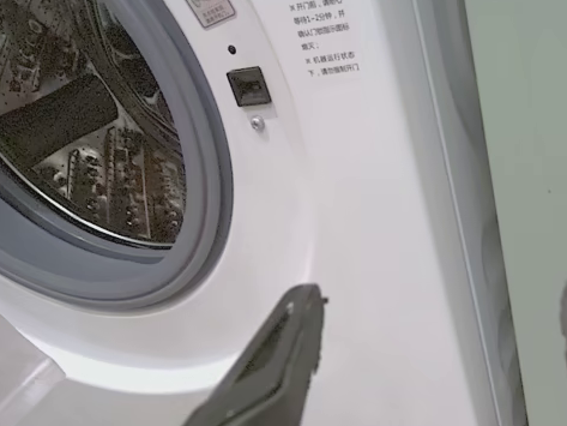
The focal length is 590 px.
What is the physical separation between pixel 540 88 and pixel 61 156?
55.0 cm

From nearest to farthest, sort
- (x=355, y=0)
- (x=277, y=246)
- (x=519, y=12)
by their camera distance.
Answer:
(x=519, y=12) → (x=355, y=0) → (x=277, y=246)

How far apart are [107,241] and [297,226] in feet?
0.866

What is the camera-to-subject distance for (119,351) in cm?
59.2

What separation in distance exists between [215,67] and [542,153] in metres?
0.201

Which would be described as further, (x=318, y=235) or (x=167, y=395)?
(x=167, y=395)

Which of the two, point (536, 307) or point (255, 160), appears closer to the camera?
point (536, 307)

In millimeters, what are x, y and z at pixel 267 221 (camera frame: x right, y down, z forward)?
(-9, 6, 424)

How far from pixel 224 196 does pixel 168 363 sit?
0.678 ft

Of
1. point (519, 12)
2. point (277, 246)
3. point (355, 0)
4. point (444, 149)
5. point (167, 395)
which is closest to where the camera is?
point (519, 12)

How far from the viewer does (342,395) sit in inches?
18.41

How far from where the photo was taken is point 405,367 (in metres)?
0.420

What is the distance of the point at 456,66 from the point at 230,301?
27.4 centimetres

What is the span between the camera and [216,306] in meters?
0.502

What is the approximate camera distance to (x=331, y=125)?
0.335 m

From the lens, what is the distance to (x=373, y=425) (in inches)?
18.63

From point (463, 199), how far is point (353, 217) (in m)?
0.069

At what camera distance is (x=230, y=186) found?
0.427m

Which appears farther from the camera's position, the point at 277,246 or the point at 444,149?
the point at 277,246

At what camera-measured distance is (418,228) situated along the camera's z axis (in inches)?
13.74

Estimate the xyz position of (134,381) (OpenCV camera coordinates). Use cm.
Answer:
(-13.1, 15.4, 58.8)

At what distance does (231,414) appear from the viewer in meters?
0.080

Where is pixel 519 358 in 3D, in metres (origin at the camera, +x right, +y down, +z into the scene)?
(0.171, 0.109, 0.408)
